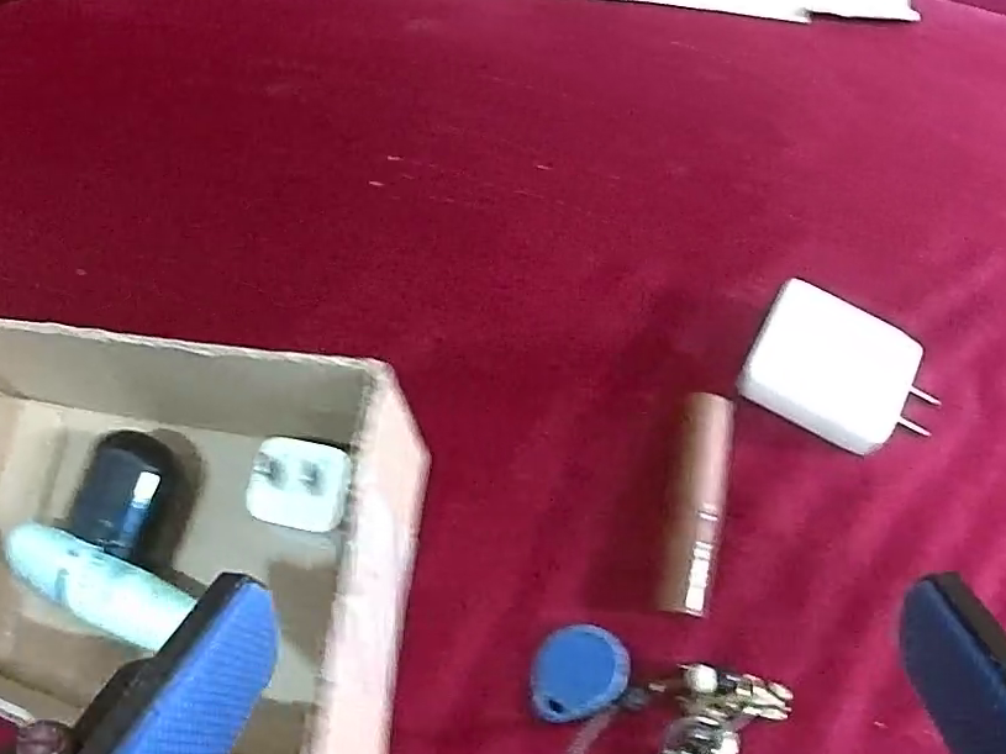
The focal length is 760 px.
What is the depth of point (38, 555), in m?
0.201
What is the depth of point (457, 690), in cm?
22.2
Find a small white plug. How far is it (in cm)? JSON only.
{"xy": [837, 369], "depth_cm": 24.2}
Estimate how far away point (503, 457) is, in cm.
25.4
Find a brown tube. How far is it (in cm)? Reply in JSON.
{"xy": [706, 420], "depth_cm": 24.6}
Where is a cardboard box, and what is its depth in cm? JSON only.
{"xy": [0, 402], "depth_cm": 24.8}
